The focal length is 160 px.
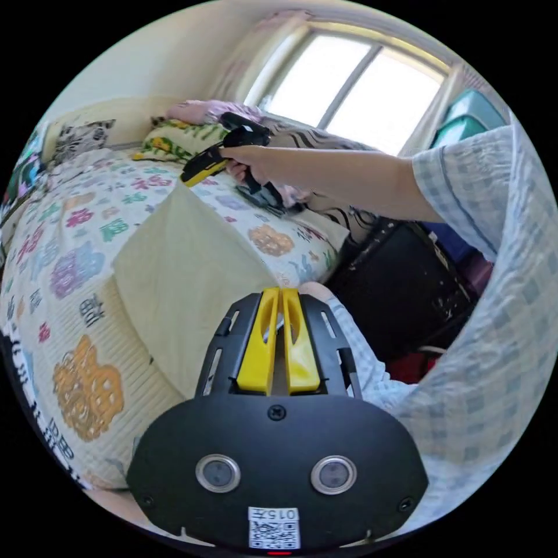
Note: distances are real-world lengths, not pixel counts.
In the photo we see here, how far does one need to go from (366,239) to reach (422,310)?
0.524 m

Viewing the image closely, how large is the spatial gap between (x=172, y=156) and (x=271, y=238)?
112.0 cm

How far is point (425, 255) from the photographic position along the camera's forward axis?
1.638 ft

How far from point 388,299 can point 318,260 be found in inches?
14.17

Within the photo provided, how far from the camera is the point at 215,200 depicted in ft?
2.127

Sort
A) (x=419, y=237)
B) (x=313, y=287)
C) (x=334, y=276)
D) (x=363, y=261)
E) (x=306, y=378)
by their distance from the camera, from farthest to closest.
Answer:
1. (x=334, y=276)
2. (x=363, y=261)
3. (x=419, y=237)
4. (x=313, y=287)
5. (x=306, y=378)

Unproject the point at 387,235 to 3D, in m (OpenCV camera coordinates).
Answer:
(0.446, -0.205, 0.583)

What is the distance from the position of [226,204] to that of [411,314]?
0.965 m

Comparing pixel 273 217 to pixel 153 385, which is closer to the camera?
pixel 153 385

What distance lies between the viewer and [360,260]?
27.34 inches

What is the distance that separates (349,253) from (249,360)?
37.95 inches

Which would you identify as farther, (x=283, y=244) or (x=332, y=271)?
(x=332, y=271)

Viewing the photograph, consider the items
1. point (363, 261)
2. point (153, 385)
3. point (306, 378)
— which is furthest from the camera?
point (363, 261)

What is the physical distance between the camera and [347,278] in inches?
29.54

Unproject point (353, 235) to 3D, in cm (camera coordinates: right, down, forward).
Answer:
(43.1, -29.9, 90.8)

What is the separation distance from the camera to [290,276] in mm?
513

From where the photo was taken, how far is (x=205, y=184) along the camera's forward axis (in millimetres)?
739

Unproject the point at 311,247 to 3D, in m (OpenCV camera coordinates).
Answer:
(0.136, -0.165, 0.720)

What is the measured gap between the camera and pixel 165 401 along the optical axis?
18.2 cm

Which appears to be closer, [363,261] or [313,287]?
[313,287]

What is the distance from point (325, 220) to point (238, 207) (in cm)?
51.8

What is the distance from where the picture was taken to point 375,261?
0.635 metres

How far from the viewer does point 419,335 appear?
23.22 inches
